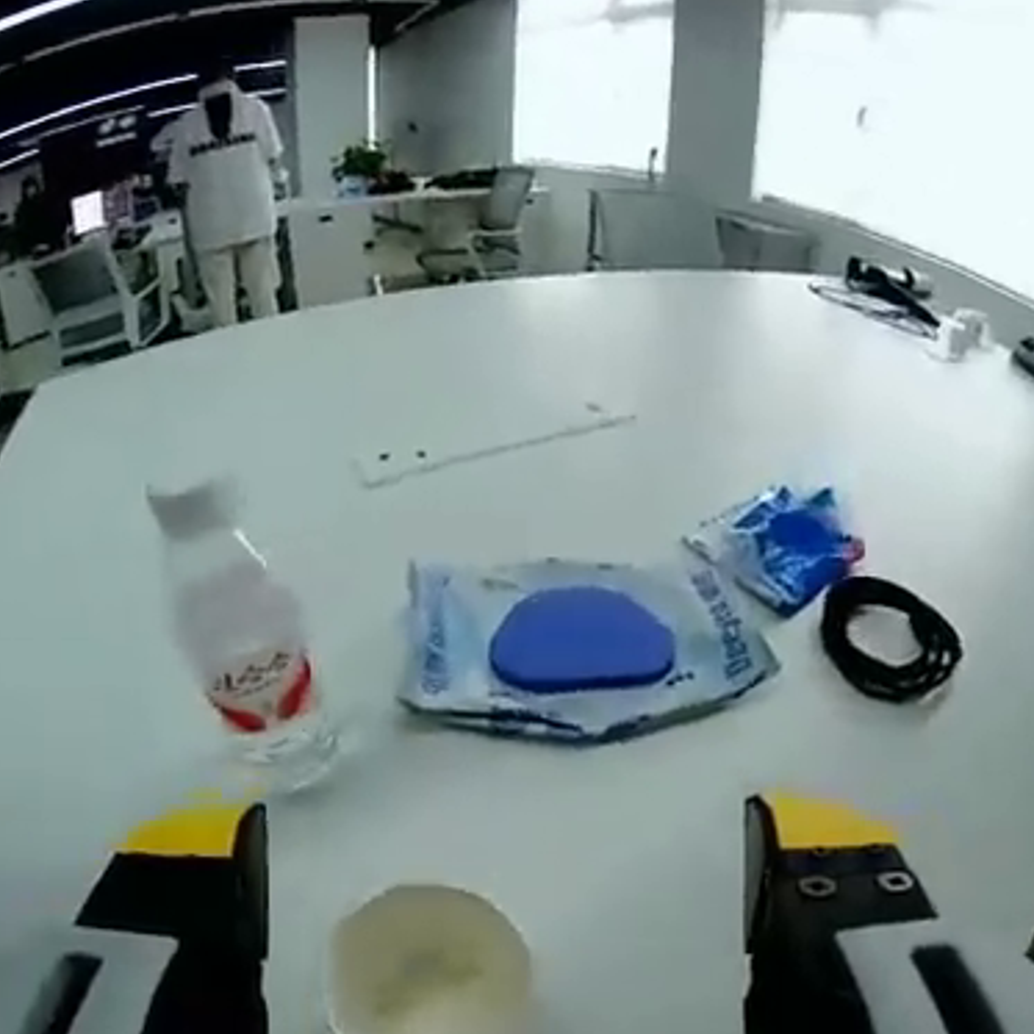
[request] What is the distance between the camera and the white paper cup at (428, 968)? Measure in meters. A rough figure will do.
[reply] 0.15 meters.
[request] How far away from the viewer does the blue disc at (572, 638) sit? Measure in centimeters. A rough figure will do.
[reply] It's about 34 centimeters away.
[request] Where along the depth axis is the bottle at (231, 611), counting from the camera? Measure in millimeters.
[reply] Depth: 196 millimeters.
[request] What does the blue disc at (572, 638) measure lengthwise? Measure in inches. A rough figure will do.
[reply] Probably 4 inches.
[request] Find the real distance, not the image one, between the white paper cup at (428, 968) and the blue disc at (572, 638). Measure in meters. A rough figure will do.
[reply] About 0.22 meters apart.
